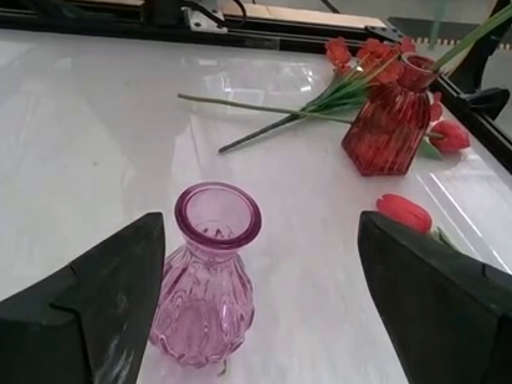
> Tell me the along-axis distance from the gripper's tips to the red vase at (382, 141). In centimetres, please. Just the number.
26.4
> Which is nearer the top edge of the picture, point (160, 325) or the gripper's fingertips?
the gripper's fingertips
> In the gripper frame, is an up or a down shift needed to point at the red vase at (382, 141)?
down
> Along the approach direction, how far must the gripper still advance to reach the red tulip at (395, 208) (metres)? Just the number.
0.207
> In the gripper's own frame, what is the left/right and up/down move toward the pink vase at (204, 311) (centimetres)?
left by 2.1 and down by 7.9
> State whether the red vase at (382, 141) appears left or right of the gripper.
right
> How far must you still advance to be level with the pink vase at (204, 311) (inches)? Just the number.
2.3
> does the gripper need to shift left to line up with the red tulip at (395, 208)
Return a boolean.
false
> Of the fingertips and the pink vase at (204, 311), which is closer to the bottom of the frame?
the pink vase at (204, 311)
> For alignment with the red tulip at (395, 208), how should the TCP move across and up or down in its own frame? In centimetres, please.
right by 13.3 and down by 9.9
